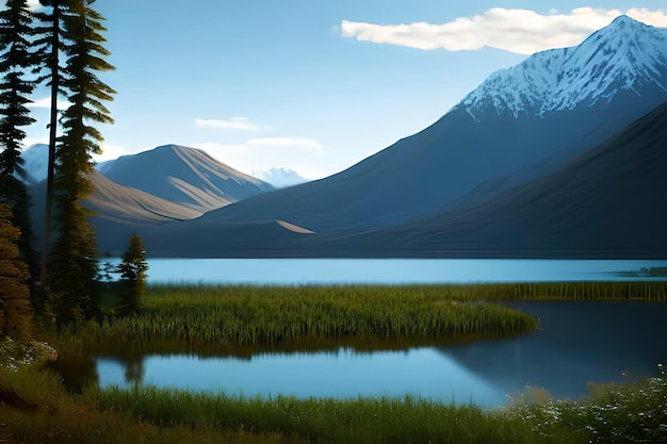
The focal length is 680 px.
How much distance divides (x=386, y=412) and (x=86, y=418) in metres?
8.40

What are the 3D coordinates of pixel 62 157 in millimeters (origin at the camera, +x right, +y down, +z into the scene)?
(-16678, -3997, 41719)

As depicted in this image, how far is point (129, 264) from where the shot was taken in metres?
44.8

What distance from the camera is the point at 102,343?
38.3m

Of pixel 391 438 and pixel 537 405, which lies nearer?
pixel 391 438

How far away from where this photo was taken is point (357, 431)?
59.3 ft

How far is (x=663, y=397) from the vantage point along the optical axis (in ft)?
58.6

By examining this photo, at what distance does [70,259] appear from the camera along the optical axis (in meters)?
41.7

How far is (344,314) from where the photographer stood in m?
46.3

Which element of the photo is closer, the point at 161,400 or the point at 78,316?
the point at 161,400

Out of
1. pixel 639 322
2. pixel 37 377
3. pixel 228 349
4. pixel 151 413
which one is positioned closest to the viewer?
pixel 151 413

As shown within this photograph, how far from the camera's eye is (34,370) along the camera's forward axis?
27.7 m

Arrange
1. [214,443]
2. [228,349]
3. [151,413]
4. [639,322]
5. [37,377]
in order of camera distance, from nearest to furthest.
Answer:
[214,443], [151,413], [37,377], [228,349], [639,322]

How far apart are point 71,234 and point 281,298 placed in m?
17.8

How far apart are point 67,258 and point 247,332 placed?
1218 centimetres

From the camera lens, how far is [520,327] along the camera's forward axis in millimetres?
47531

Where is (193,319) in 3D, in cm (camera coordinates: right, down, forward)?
(-891, 623, 4312)

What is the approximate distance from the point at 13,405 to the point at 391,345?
2457 cm

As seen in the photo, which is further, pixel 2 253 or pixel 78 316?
pixel 78 316

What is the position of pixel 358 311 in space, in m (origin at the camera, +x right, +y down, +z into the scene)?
(1.72, 6.15, 46.62)

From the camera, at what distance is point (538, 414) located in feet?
66.2

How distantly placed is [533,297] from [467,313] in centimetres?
2591

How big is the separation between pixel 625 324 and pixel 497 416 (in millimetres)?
36441
